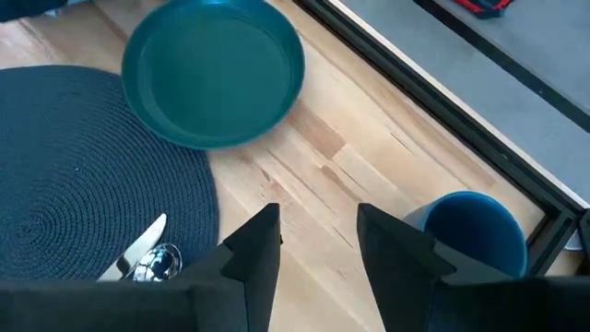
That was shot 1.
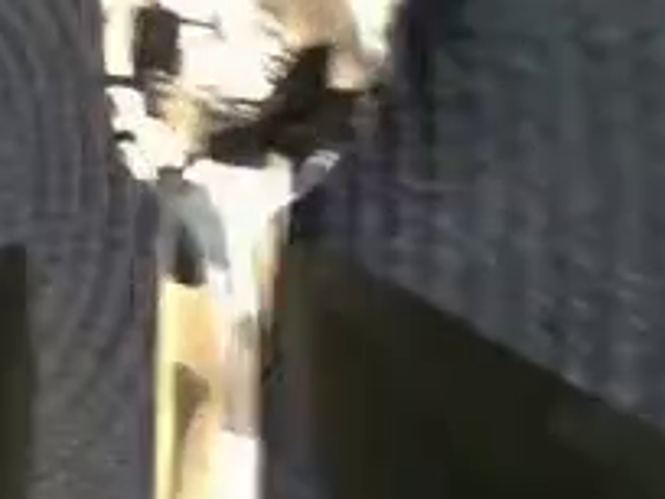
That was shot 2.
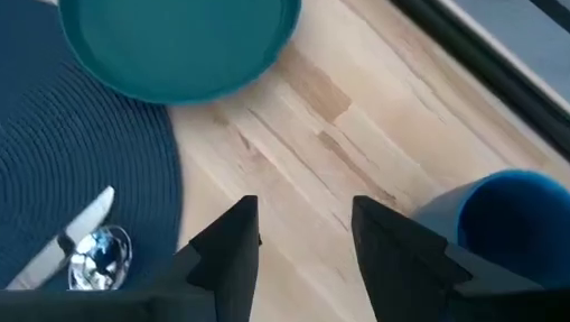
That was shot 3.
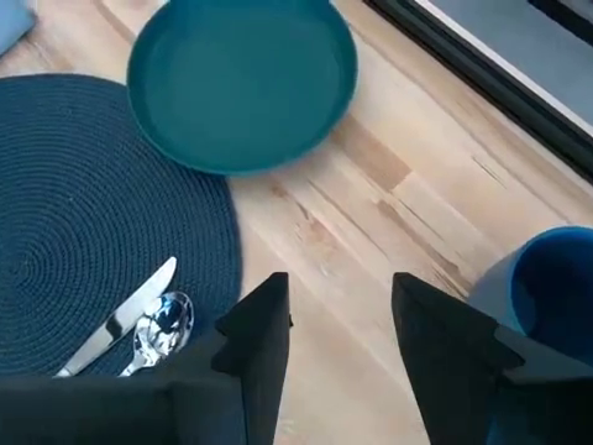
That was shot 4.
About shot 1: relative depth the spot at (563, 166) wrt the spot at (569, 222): 36.7 inches.
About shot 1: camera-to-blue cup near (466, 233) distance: 11.1 inches.
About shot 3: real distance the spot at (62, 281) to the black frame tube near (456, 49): 15.0 inches.
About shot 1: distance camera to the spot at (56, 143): 13.0 inches.
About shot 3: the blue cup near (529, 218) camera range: 9.4 inches.
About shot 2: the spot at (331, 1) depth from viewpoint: 4.8 inches.
